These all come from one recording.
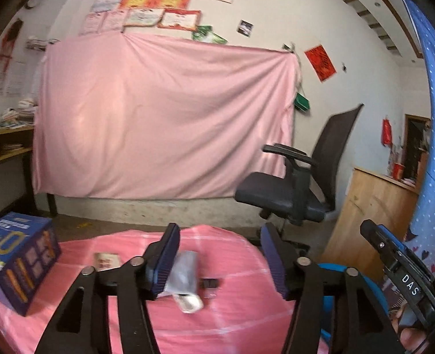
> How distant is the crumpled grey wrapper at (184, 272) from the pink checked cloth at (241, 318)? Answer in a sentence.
The distance is about 103 mm.
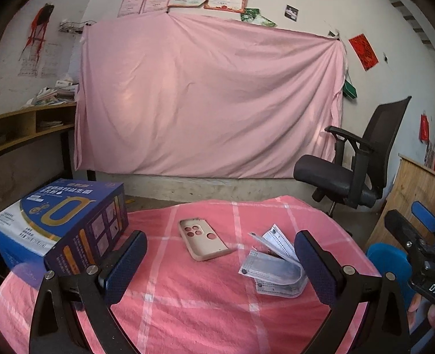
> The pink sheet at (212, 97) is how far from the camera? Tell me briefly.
1004 mm, roughly.
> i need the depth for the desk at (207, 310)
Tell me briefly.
Roughly 132 mm from the viewpoint.
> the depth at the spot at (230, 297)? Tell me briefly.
149 mm from the camera.
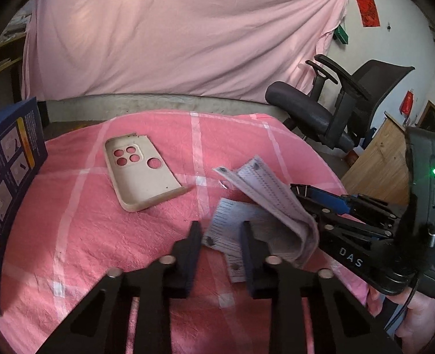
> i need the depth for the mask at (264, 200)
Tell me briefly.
Estimated at 119 mm.
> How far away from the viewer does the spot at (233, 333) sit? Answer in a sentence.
Its depth is about 72 mm.
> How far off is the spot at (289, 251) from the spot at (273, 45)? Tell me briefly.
Best guess: 1093 mm.
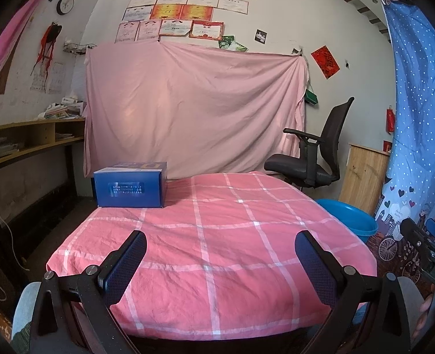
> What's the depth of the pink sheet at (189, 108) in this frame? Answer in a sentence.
That's 1274 mm.
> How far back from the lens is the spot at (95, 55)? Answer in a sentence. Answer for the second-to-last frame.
The camera is 601 mm from the spot at (95, 55).
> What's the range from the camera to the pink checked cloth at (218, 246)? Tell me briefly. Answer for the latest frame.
Approximately 254 mm.
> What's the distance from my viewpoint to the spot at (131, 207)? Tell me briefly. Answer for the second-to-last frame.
110 mm, roughly.
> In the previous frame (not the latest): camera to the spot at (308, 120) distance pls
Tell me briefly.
552 mm.
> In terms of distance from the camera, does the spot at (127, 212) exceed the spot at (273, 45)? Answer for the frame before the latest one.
No.
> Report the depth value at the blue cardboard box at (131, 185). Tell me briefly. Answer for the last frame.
312 mm, roughly.
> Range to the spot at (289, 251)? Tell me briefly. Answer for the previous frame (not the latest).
Somewhere near 111 mm.
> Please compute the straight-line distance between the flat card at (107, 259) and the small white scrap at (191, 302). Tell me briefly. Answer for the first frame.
roughly 160 mm
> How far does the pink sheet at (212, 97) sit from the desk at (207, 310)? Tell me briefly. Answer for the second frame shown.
Roughly 1067 mm.
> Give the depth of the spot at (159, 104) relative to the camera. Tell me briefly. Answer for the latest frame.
1220 mm.
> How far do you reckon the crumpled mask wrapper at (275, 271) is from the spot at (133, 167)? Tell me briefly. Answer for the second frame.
Best guess: 1140 mm.
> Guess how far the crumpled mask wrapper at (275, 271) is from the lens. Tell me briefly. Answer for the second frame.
About 170 mm.
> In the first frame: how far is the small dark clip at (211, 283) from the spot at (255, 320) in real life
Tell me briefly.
91 mm or so.
